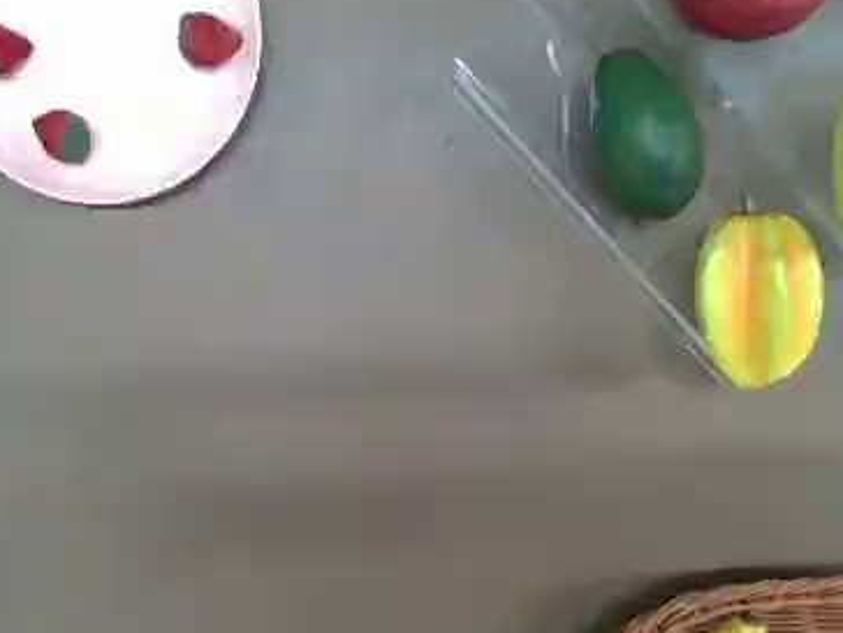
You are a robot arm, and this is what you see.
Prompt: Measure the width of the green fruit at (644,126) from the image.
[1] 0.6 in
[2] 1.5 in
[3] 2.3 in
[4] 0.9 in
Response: [3] 2.3 in

